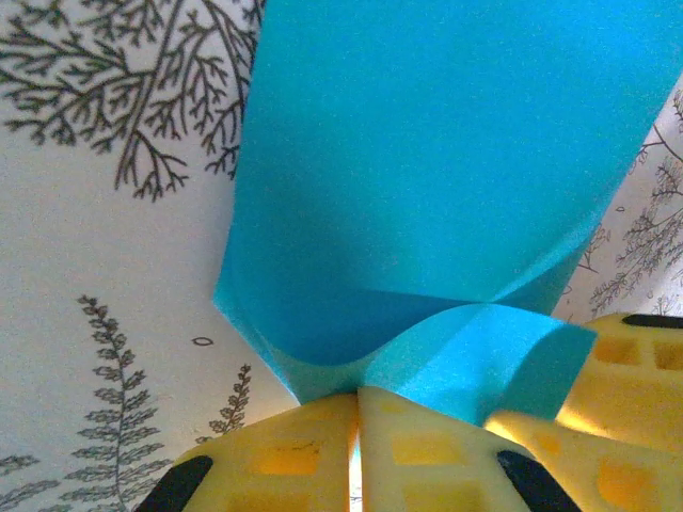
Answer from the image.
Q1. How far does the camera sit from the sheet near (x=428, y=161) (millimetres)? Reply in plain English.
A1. The distance between the lens and the sheet near (x=428, y=161) is 75 mm.

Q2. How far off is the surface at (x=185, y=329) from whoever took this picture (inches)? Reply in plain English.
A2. In camera coordinates, the surface at (x=185, y=329) has a depth of 2.5 in.

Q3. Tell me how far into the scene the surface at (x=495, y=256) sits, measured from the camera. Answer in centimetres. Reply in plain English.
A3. From where the picture was taken, the surface at (x=495, y=256) is about 9.5 cm away.

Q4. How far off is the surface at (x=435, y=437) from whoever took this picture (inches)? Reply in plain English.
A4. The surface at (x=435, y=437) lies at roughly 2.7 in from the camera.

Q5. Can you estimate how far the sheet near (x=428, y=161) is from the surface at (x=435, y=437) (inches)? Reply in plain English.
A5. Between the surface at (x=435, y=437) and the sheet near (x=428, y=161), the distance is 1.9 in.

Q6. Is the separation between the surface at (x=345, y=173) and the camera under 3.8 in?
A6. Yes.

